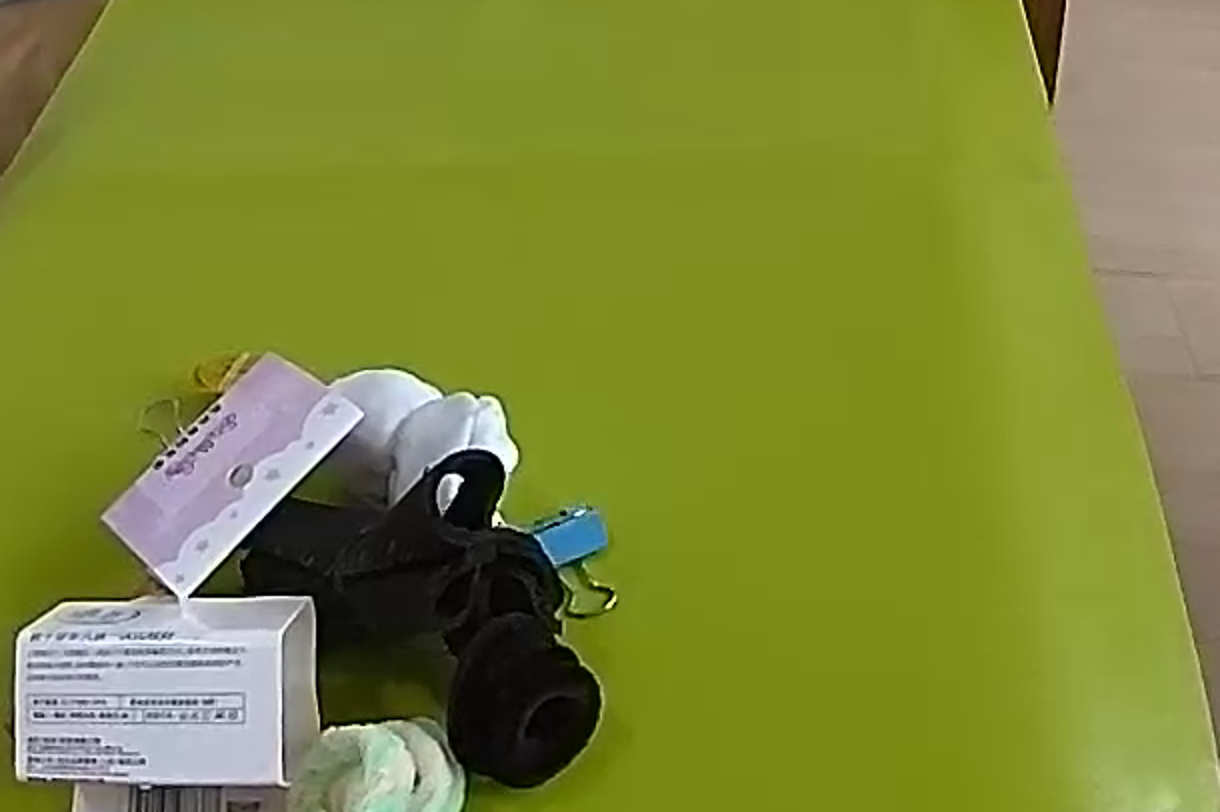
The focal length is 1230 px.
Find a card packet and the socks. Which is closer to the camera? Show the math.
Card packet: at (225, 463), depth ≈ 30.2 cm
Socks: at (435, 593), depth ≈ 27.1 cm
Compare the depths: 27.1 < 30.2
Closer: socks
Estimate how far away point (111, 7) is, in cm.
64.5
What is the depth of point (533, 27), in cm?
54.8
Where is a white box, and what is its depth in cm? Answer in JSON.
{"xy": [165, 723], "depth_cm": 25.8}
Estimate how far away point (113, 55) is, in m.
0.597
